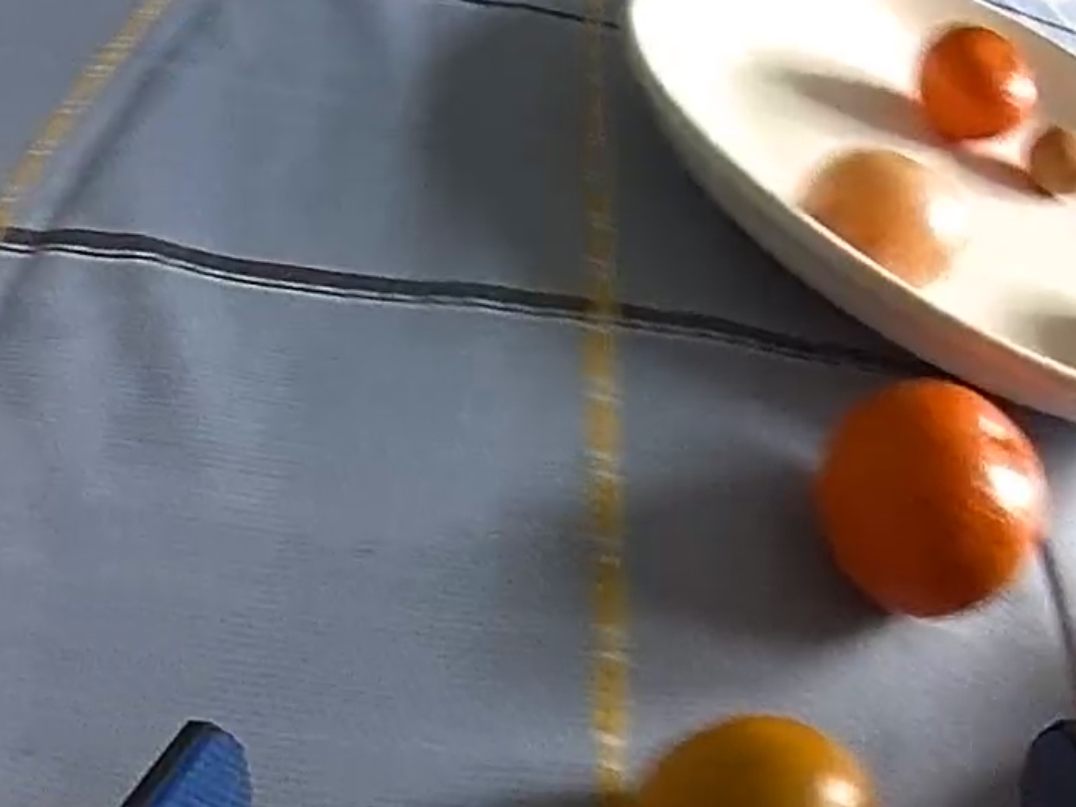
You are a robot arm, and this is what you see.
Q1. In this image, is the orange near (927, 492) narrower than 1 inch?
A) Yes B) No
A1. B) No

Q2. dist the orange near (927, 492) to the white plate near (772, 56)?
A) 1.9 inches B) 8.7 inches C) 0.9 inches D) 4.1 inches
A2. B) 8.7 inches

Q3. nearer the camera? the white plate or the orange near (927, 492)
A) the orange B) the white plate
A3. A) the orange

